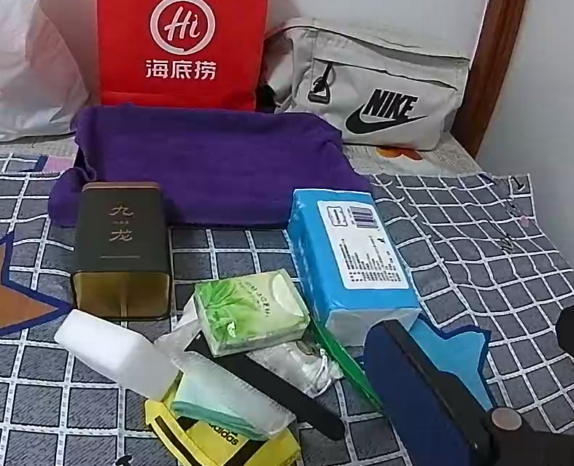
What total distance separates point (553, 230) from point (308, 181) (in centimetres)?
49.5

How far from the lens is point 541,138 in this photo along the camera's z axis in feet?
2.399

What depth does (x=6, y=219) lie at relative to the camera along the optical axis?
1.337ft

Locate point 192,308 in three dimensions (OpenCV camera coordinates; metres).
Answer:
(-0.078, 0.064, 0.370)

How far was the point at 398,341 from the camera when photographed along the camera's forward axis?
4.10 inches

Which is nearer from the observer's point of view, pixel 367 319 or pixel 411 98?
pixel 367 319

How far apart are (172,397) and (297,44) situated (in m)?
0.507

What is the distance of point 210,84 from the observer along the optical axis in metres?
0.593

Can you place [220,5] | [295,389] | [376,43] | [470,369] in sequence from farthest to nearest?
[376,43], [220,5], [470,369], [295,389]

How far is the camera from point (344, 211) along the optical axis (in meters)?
0.447

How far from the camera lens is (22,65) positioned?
0.425 meters

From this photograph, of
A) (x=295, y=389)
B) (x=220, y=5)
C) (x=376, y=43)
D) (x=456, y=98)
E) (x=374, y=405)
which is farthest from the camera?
(x=456, y=98)

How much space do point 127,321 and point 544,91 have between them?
78.4 cm

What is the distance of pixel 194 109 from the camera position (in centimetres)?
59.5

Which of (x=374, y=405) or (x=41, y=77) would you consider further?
(x=41, y=77)

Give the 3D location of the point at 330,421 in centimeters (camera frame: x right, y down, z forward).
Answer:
(3.8, 13.9, 31.4)

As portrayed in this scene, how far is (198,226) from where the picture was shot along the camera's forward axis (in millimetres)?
470

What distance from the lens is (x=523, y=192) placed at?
2.329ft

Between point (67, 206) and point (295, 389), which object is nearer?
point (295, 389)

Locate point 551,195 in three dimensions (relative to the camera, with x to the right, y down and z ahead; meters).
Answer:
(0.494, -0.054, 0.720)

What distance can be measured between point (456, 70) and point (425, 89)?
0.283ft

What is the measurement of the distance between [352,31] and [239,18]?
174mm

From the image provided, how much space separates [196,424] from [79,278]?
0.467ft
